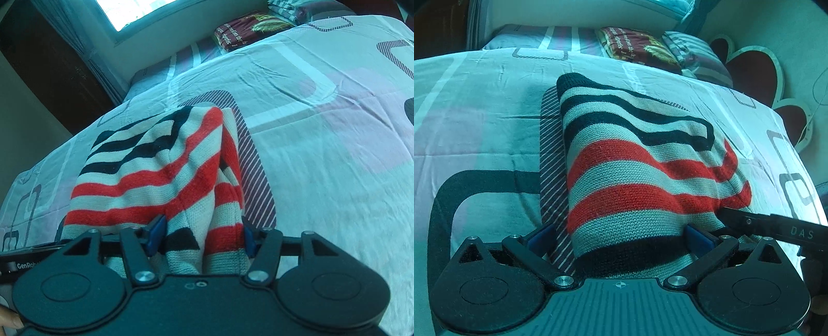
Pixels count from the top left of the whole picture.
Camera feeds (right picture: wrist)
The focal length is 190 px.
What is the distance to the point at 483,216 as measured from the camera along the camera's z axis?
0.12 m

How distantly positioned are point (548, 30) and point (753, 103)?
1442 mm

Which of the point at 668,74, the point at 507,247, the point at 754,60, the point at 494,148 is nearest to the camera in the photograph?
the point at 507,247

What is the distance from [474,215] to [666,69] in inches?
49.14

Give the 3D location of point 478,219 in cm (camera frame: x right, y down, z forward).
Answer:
(-11.0, 3.1, 11.7)

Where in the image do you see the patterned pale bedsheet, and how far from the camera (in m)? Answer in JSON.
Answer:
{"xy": [478, 124], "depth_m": 0.157}

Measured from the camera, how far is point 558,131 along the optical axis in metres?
0.19

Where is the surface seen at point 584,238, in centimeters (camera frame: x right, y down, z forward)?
(-2.1, 3.2, 10.3)

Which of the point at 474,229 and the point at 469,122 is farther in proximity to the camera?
the point at 469,122

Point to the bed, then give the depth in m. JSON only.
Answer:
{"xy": [478, 108], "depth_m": 0.167}

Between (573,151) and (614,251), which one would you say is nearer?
(614,251)

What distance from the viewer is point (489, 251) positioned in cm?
7.1

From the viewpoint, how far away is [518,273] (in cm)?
6.0

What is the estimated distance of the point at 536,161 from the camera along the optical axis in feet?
0.54

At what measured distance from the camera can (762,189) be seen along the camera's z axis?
277 mm

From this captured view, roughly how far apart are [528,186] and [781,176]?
0.49 meters

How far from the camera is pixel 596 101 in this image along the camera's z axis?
0.500ft

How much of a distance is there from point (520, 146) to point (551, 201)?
0.214ft

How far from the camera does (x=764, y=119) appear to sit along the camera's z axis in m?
0.47
